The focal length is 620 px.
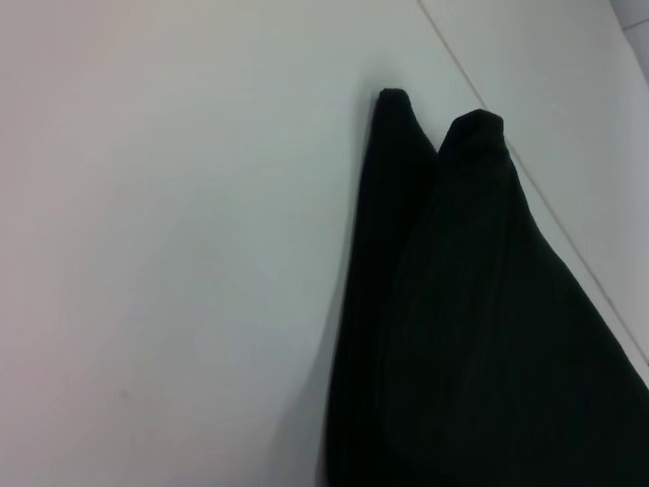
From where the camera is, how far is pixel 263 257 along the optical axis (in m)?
0.188

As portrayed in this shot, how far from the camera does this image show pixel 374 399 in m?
0.210

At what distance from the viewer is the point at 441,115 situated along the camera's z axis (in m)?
0.321

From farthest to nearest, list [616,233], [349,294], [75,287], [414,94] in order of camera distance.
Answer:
[616,233] → [414,94] → [349,294] → [75,287]

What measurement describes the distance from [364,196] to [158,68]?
97 millimetres

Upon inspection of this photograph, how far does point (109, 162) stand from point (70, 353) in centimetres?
4.8

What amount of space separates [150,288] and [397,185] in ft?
0.444

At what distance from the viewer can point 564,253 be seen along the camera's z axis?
16.92 inches

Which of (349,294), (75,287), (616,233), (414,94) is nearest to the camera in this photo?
(75,287)

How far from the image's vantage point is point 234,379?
16.8 cm

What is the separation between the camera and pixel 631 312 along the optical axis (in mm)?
533

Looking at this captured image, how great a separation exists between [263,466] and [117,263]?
0.224ft

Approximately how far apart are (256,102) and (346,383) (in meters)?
0.097

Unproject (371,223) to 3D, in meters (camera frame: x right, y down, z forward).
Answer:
(0.021, -0.009, 0.239)

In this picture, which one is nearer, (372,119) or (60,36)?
(60,36)

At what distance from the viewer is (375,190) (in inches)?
9.69

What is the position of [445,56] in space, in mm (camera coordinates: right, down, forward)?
(71, -105, 344)

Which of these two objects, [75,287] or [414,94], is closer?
[75,287]

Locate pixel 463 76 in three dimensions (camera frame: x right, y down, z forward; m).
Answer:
(0.085, -0.099, 0.360)

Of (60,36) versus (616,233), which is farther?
(616,233)

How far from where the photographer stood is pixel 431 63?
0.326 m

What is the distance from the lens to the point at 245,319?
0.177 m

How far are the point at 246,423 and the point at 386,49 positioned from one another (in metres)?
0.190
